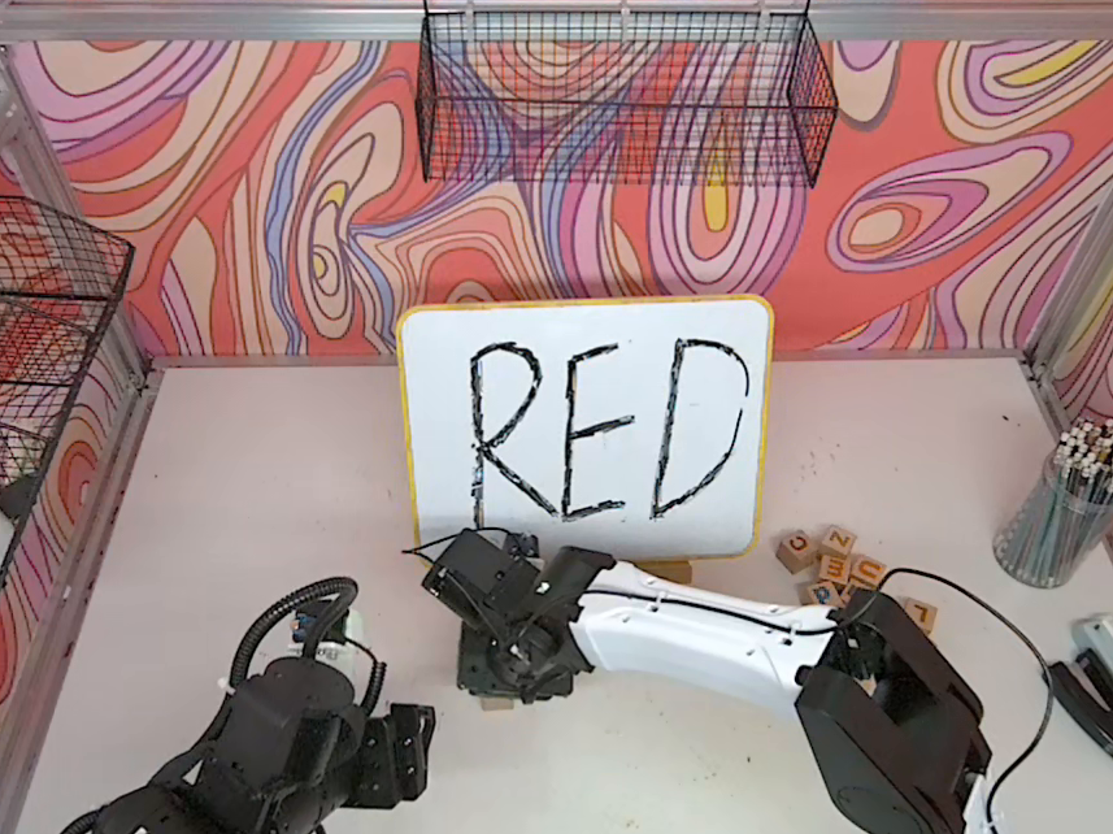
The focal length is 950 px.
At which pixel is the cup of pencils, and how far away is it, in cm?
(1098, 467), 88.7 cm
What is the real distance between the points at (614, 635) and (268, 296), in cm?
75.1
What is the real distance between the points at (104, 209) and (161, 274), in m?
0.104
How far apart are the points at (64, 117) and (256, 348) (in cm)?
35.3
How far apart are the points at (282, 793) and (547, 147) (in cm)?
74.0
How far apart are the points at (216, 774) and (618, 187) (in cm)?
77.4
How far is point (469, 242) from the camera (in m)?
1.136
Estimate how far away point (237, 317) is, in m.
1.214
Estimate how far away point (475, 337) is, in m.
0.866
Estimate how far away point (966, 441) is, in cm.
114.4
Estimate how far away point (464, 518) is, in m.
0.943
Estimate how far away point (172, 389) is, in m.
1.219
